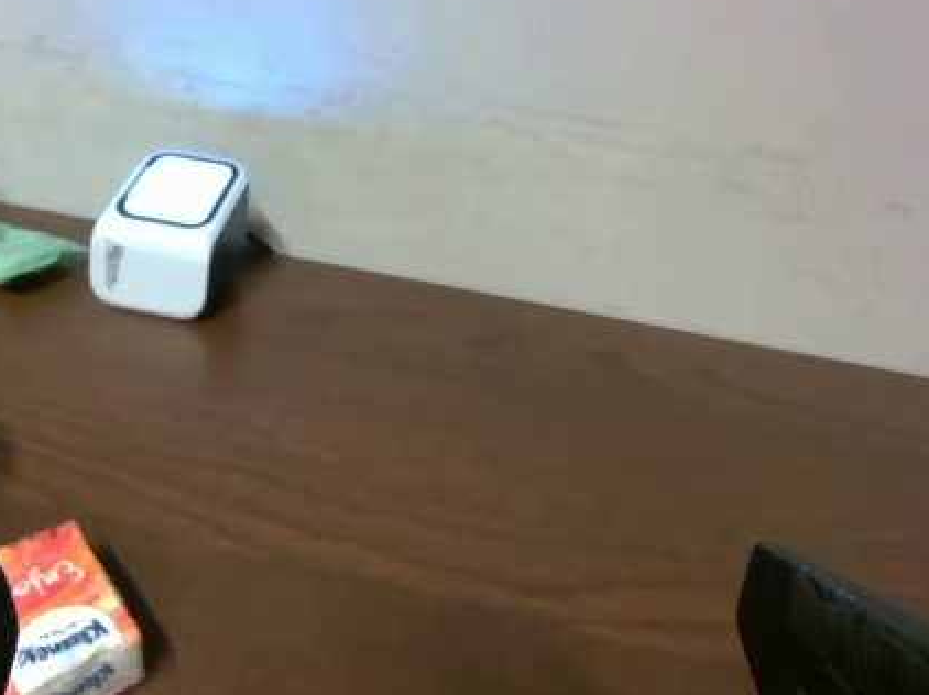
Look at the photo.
Measured only along the gripper's pointing direction, how far away from the fingertips is the crinkly orange-and-white packet near column 78, row 660?
(1) 3.7 cm
(2) 10.0 cm
(3) 6.1 cm
2
vertical offset, wrist-cam image, gripper line to the crinkly orange-and-white packet near column 78, row 660
(1) up: 11.9 cm
(2) down: 11.9 cm
2
Left or right of the claw is the crinkly orange-and-white packet near column 78, row 660?
(1) left
(2) right
1
